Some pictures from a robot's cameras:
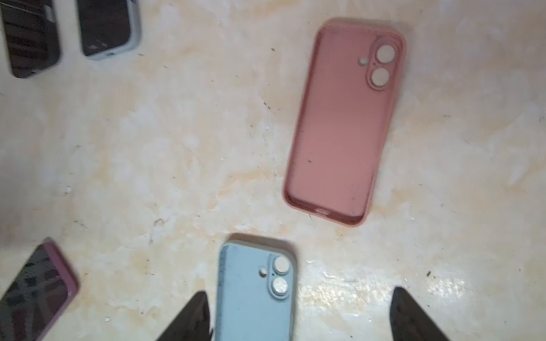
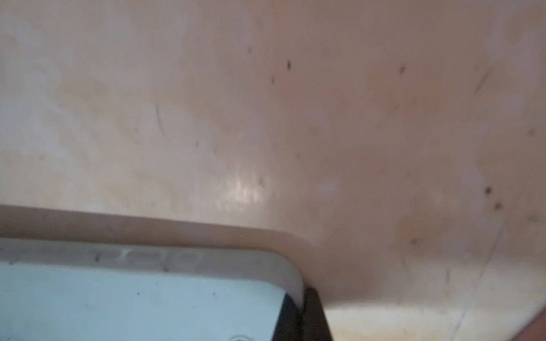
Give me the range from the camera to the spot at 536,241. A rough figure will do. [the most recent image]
72 mm.
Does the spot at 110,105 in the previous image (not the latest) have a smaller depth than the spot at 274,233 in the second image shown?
Nope.
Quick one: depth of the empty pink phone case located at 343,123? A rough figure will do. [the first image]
231 mm.
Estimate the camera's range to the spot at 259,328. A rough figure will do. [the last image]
80 mm.
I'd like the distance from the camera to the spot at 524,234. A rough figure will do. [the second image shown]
72 mm.
